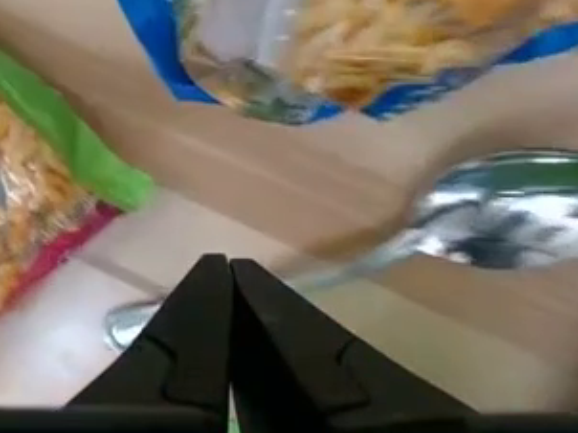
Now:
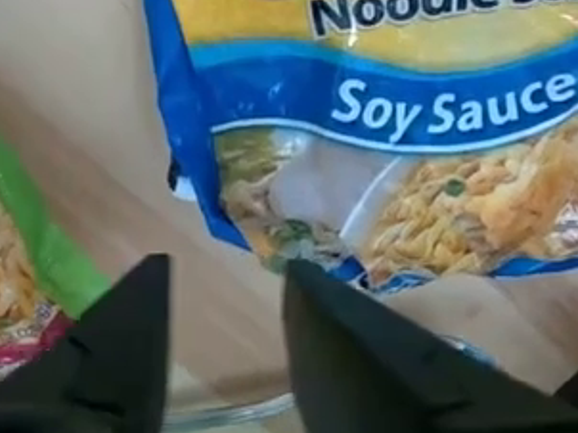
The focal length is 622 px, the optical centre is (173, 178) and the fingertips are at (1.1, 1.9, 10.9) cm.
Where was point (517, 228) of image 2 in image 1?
out of view
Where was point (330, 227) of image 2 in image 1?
[250, 58]
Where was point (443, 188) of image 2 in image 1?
out of view
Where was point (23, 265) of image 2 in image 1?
[53, 165]
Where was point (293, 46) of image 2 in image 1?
out of view
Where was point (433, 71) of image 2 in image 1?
out of view
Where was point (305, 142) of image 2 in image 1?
out of view
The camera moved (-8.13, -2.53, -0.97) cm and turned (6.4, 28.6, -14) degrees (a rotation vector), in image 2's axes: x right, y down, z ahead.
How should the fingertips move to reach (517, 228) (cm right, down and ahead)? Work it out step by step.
Same point in image 1: out of view, so can't triangulate
Estimated depth ~ 15.3 cm
Right of the camera ~ 8.6 cm
Down from the camera ~ 1.3 cm
From the fingertips = (right, down, depth) - fingertips = (8.6, 1.3, 15.3) - (1.1, 1.9, 10.9) = (7.5, -0.6, 4.4) cm
Between the fingers? no
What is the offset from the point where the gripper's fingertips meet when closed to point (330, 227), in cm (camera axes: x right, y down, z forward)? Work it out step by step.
Same point in image 1: (250, 58)
Lens distortion: small
Without the rotation = (250, 58) rotated by (-6.4, -28.6, 14) degrees = (-48, 108)
Disparity in x = -48 - 330 = -378 px
Pixels from centre = -48 - 173 = -221 px
Depth = (focal length * move right - pixels from centre * move ahead) / disparity = (622 * (-8.13) - (-221) * (-0.97)) / (-378) = (-5056.86 - 214.37) / (-378) = -5271.23 / (-378) = 13.9 cm
Right of the camera = (x - centre x) * depth / focal length = (330 - 173) * 13.9 / 622 = 3.5 cm
Down from the camera = (y - centre y) * depth / focal length = (227 - 178) * 13.9 / 622 = 1.1 cm
From the fingertips = (right, down, depth) - fingertips = (3.5, 1.1, 13.9) - (1.1, 1.9, 10.9) = (2.4, -0.8, 3.0) cm
Between the fingers? no
